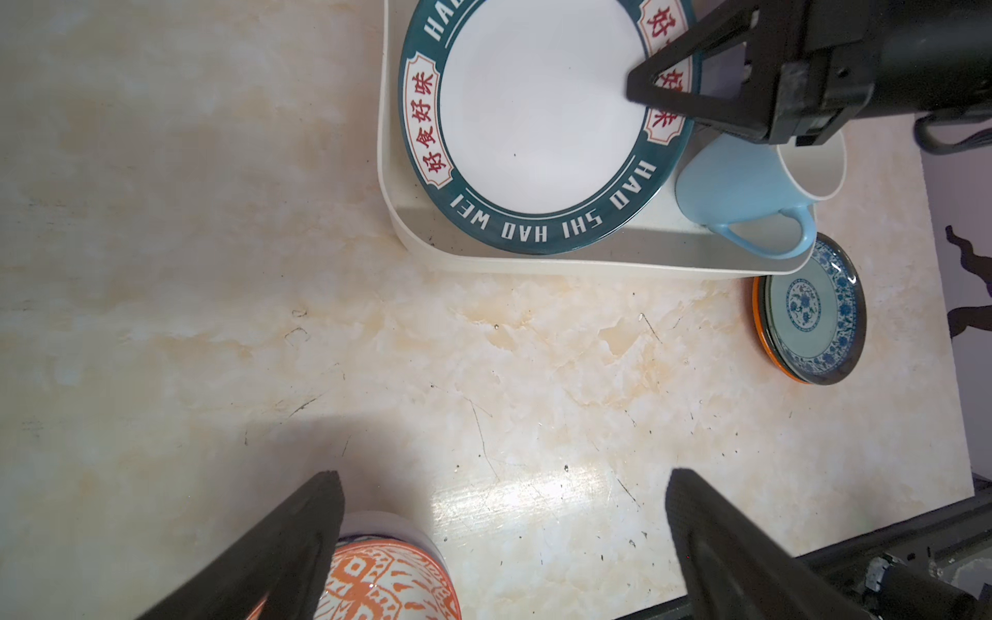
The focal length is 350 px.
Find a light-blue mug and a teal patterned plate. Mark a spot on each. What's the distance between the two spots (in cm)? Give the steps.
Light-blue mug: pixel (745, 182), depth ≈ 27.9 cm
Teal patterned plate: pixel (539, 158), depth ≈ 23.2 cm
Gap across the image ≈ 17.2 cm
Depth gap = 27.9 − 23.2 = 4.7 cm
Total distance = √(gap across the image² + depth gap²) = √(17.2² + 4.7²) = 17.8 cm
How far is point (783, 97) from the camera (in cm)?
14.6
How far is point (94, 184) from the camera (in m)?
0.21
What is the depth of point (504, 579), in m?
0.26
